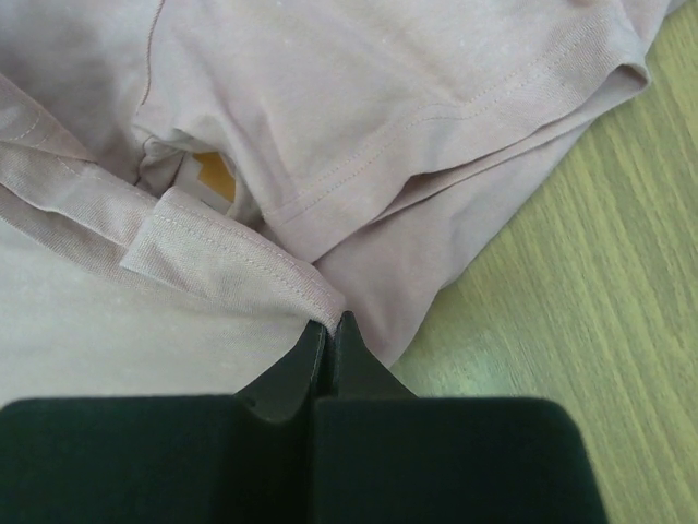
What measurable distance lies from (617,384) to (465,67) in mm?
147

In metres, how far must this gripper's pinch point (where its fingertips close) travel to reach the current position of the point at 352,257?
0.04

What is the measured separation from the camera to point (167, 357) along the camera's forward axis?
0.659 feet

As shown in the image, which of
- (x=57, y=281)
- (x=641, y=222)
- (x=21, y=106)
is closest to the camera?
(x=21, y=106)

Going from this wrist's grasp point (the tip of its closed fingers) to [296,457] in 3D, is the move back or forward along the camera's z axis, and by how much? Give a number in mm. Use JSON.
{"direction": "back", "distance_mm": 97}

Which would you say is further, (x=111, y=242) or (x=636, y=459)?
(x=636, y=459)

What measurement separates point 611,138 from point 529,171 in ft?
0.12

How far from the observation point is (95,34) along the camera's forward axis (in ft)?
0.61

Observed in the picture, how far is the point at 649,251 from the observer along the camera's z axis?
0.17m

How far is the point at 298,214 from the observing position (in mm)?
179

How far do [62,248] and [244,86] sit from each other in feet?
0.31

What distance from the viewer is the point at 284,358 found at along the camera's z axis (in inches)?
3.97

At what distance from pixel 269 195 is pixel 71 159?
0.07 meters

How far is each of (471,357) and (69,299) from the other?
18.9cm

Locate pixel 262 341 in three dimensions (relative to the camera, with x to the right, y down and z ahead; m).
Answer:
(-0.039, 0.034, 0.188)

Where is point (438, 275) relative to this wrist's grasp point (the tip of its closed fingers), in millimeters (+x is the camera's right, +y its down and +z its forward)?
(42, -15, 30)

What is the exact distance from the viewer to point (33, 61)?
0.624 ft

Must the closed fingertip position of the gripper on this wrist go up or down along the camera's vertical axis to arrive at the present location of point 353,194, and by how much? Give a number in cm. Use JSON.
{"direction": "up", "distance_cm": 4.8}

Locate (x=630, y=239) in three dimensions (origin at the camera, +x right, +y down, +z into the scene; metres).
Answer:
(0.115, -0.010, 0.175)

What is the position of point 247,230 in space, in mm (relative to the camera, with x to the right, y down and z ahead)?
(-34, -11, 141)

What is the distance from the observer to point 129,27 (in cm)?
18.3

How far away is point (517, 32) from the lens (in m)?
0.16

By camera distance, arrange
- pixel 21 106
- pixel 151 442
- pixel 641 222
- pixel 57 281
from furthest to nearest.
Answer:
pixel 57 281, pixel 641 222, pixel 21 106, pixel 151 442

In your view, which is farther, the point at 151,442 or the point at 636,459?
the point at 636,459

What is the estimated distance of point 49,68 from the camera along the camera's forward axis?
0.19 meters

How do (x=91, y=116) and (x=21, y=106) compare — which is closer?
(x=21, y=106)

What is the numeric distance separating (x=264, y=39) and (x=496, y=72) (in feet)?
0.31
